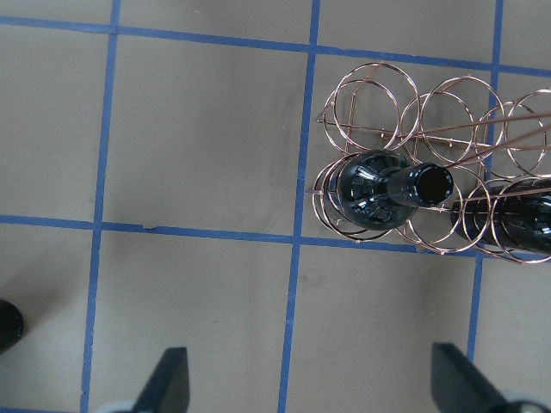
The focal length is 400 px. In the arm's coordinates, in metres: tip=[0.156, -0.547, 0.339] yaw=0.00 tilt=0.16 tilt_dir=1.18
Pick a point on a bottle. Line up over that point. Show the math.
Bottle: at (375, 189)
Spot straight below the gripper: (272, 262)
Error right in the image ≈ 0.077 m
Error up in the image ≈ 0.075 m
Image right, in the arm's axes = (cos(yaw), sin(yaw)) = (cos(0.00), sin(0.00)) = (1.000, 0.000)
Image up, in the arm's axes = (-sin(yaw), cos(yaw)) = (0.000, 1.000)
Move = error right × image right + error up × image up = 0.077 × (1.000, 0.000) + 0.075 × (0.000, 1.000) = (0.077, 0.075) m
Target = tip + move = (0.156, -0.547) + (0.077, 0.075) = (0.233, -0.472) m
Length of the move = √(0.077² + 0.075²) = 0.107 m
Already lined up (within 0.02 m)? 0.107 ≥ 0.02, so no
